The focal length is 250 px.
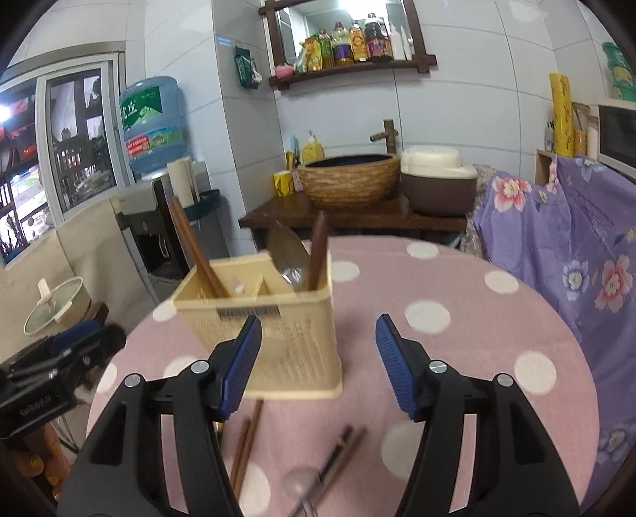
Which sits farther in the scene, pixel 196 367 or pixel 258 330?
pixel 258 330

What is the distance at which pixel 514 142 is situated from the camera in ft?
2.45

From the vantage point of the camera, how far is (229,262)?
239 millimetres

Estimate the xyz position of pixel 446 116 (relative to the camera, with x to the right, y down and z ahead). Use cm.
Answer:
(55.6, -60.7, 82.5)

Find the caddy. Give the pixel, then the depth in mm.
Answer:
(278, 318), 181 mm

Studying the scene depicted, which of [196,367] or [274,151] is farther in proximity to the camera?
[274,151]

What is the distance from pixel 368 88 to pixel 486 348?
41.95 inches

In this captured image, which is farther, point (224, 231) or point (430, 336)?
point (224, 231)

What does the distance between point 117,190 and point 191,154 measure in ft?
1.29

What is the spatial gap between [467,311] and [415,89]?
3.158 feet

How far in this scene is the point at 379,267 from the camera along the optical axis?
462 mm

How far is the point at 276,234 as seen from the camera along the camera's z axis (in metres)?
0.23

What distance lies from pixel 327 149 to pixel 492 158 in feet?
2.58

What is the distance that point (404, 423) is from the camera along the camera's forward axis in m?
0.20

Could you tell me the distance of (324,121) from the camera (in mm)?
1019

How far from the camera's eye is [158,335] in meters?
0.36

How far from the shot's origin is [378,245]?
540 mm

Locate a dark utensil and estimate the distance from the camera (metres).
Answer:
[334,457], 0.176 metres

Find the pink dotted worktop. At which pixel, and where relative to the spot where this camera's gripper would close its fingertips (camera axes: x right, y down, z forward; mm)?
(457,358), offset (174, 91, 123)

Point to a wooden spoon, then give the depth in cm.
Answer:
(318, 251), 21.3 cm

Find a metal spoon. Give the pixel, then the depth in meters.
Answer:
(288, 255), 0.230 meters

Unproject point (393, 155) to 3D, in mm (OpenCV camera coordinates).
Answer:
(301, -407, 889)
